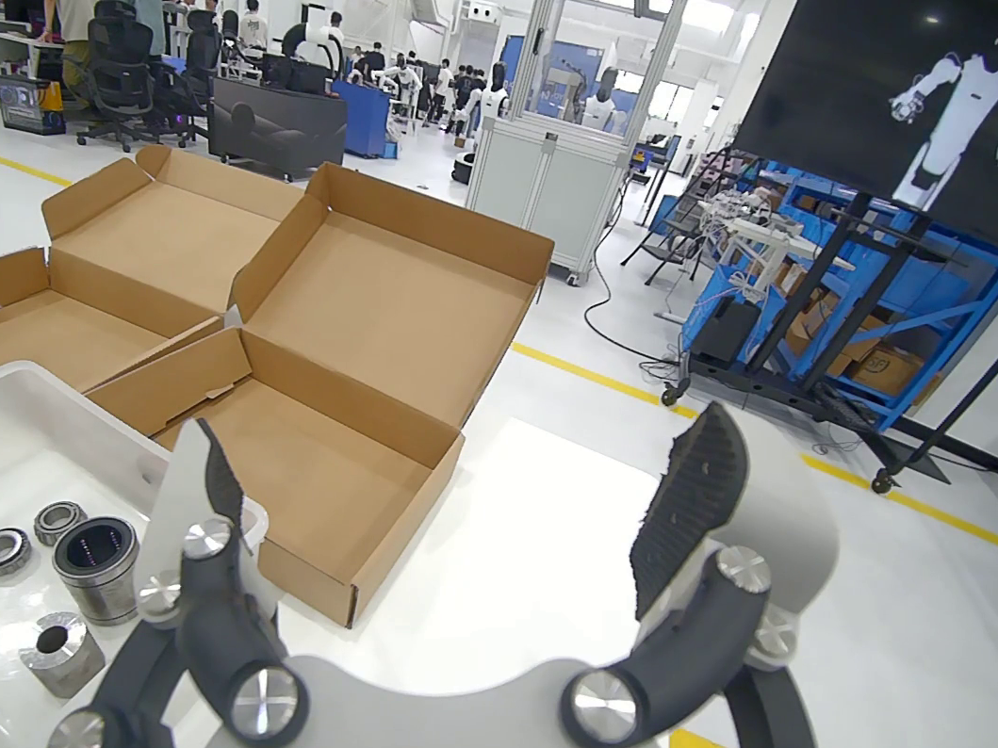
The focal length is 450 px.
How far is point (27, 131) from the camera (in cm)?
300.9
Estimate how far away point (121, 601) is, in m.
0.313
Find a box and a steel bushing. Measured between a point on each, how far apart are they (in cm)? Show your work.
Box: pixel (171, 219), depth ≈ 66.0 cm
Steel bushing: pixel (95, 554), depth ≈ 31.7 cm
Gap in the image plane ≈ 41.6 cm
Depth gap = 66.0 − 31.7 = 34.3 cm
Distance = √(gap in the image plane² + depth gap²) = √(41.6² + 34.3²) = 53.9 cm
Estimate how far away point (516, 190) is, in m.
2.868
